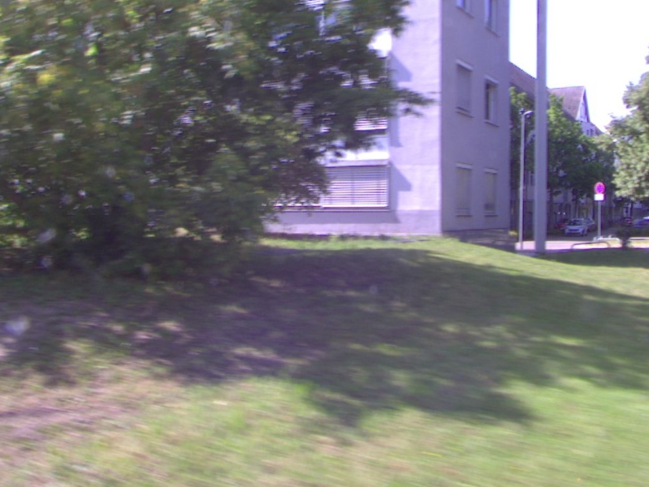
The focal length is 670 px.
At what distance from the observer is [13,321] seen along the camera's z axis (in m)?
5.96

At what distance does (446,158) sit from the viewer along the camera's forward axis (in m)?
19.5

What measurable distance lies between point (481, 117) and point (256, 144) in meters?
16.1

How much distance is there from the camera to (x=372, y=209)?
20.1 metres

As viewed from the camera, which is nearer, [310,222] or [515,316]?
[515,316]

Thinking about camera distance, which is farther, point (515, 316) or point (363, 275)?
point (363, 275)

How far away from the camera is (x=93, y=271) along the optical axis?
802 cm

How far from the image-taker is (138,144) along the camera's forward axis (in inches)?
304

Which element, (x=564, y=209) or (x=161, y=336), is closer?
(x=161, y=336)

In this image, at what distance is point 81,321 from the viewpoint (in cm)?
597

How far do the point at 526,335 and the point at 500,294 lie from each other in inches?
70.9

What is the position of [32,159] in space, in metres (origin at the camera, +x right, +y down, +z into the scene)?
(-2.94, -0.81, 6.82)

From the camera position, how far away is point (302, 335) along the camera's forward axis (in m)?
5.90

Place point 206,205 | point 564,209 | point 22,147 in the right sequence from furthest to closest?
point 564,209 > point 206,205 > point 22,147

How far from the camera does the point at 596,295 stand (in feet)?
29.7

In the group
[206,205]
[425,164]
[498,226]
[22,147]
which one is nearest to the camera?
[22,147]

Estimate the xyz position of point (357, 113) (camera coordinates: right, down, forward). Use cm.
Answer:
(38, -145, 767)

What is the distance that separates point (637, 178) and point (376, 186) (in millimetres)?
20036

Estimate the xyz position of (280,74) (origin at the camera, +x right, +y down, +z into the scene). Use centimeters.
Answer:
(-56, -206, 843)

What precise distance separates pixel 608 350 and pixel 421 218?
13.4 m

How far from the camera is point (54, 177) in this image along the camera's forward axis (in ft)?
25.3

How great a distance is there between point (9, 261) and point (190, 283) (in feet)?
12.2

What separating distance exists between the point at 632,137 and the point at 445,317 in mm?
34724
